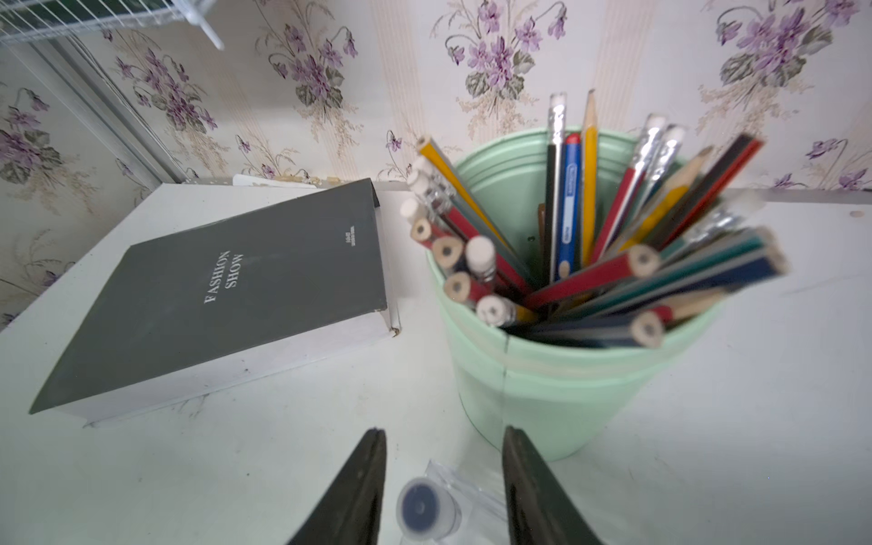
find the forward offset of the mint-green pencil cup from the fingertips along the tool axis
Answer:
Around 1.0 centimeters
find the forward offset of the grey book from the fingertips along the tool axis
Answer:
Around 16.4 centimeters
To aim at the mint-green pencil cup, where should the TCP go, across and up or down?
Answer:
Right by 3.4 centimeters, up by 0.7 centimeters
The gripper needs to line up with the grey book; what side-to-side move does that take?
Answer:
Left by 18.6 centimeters
